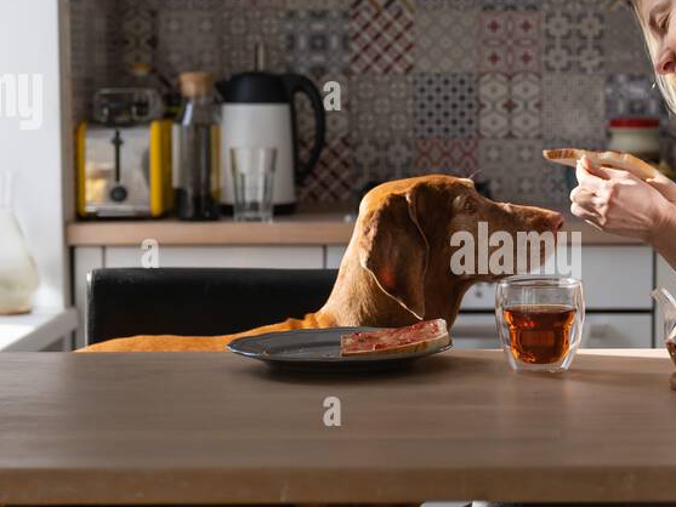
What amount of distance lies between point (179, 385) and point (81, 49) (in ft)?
7.20

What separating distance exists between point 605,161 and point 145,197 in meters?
1.61

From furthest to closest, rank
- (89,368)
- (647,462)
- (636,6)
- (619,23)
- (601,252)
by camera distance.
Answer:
(619,23) → (601,252) → (636,6) → (89,368) → (647,462)

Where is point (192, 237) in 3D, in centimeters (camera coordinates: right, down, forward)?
(-29, -3, 354)

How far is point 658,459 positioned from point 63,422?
1.67 feet

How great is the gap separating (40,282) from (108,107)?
1.41 feet

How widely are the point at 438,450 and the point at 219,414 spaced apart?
0.25m

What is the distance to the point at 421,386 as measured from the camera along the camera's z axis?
1635mm

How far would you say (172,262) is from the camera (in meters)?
3.58

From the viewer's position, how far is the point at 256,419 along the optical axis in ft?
4.85

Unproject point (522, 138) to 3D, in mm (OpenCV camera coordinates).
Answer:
(435, -271, 4090)

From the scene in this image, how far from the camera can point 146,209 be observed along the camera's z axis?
12.0 feet

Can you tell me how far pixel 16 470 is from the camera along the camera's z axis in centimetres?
129

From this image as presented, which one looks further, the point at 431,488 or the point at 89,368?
the point at 89,368

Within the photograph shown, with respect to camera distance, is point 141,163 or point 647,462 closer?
point 647,462

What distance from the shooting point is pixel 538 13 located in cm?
407

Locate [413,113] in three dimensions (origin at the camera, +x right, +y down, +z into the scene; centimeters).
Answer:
(18, -33, 411)

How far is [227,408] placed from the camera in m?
1.54

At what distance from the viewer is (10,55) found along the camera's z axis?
352 cm

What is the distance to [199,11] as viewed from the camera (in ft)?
13.6

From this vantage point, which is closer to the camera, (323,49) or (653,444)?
(653,444)

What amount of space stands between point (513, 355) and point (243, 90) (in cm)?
217

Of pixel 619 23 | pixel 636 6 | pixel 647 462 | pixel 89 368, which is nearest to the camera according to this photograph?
pixel 647 462
